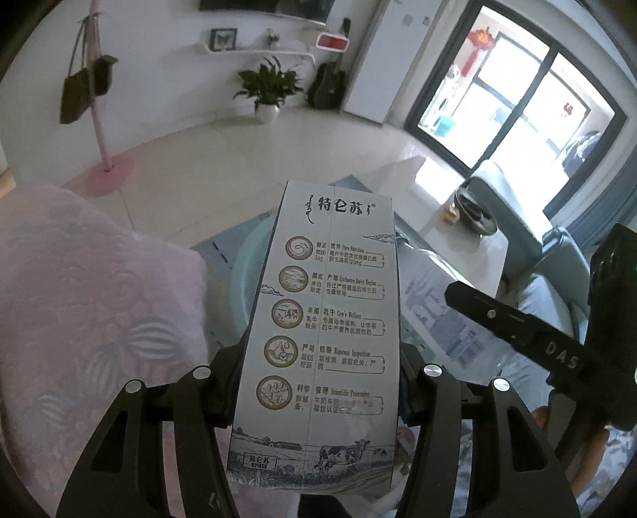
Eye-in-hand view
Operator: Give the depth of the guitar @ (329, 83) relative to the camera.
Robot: 1878 millimetres.
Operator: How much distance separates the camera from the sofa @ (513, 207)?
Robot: 1179 millimetres.
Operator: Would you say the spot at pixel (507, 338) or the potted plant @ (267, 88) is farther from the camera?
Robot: The potted plant @ (267, 88).
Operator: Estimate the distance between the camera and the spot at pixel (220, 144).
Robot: 1359 millimetres.
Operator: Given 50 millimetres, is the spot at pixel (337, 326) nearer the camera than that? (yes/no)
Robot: No.
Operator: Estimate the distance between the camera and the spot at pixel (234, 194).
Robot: 1158 millimetres.
